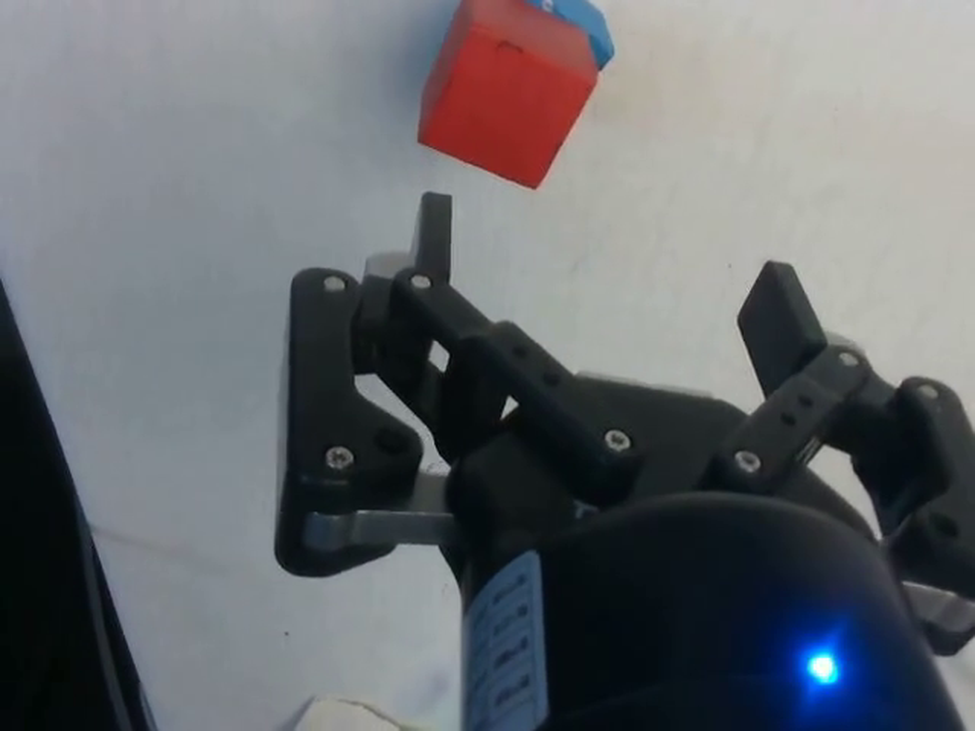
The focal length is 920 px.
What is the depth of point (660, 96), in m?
0.434
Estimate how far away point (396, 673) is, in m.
0.735
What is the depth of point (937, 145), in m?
0.453
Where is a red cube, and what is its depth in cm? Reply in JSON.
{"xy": [512, 76], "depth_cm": 32.4}
